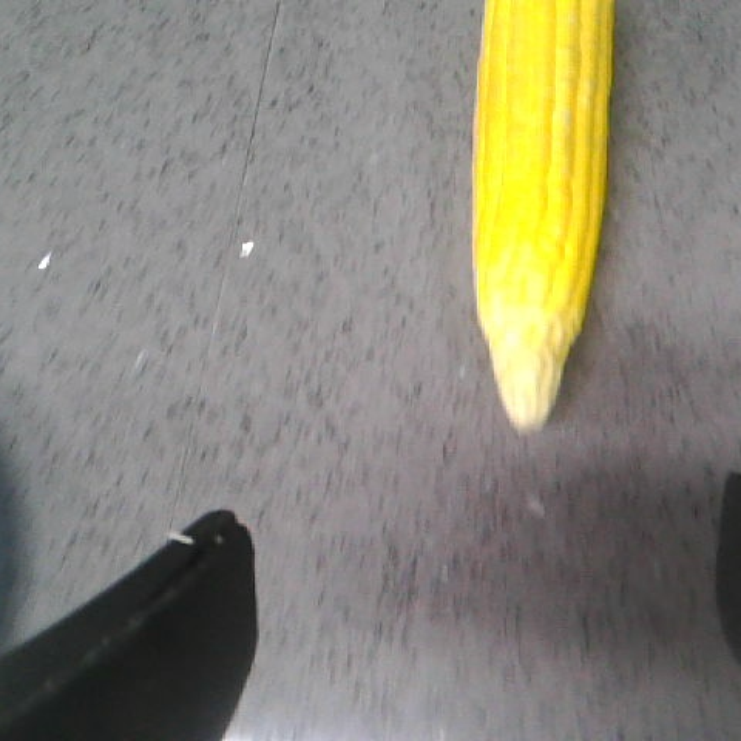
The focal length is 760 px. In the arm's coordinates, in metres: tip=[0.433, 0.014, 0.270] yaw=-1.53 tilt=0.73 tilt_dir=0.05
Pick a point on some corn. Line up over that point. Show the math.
Corn: pixel (545, 60)
Going straight down, the gripper lands at: (502, 607)
Offset right in the picture ≈ 0.021 m
Offset up in the picture ≈ 0.179 m
Picture right, in the arm's axes = (cos(yaw), sin(yaw)) = (cos(-1.53), sin(-1.53)) = (0.041, -0.999)
Picture up, in the arm's axes = (-sin(yaw), cos(yaw)) = (0.999, 0.041)
Move = offset right × picture right + offset up × picture up = 0.021 × (0.041, -0.999) + 0.179 × (0.999, 0.041) = (0.180, -0.014) m
Target = tip + move = (0.433, 0.014) + (0.180, -0.014) = (0.613, 0.000) m
Distance to move = √(0.180² + (-0.014)²) = 0.181 m
Already lined up (within 0.02 m)? 0.181 ≥ 0.02, so no
